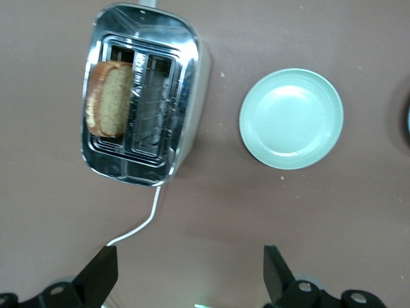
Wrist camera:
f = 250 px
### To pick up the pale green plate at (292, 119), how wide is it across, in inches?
8.0 in

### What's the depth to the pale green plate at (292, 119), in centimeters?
50.7 cm

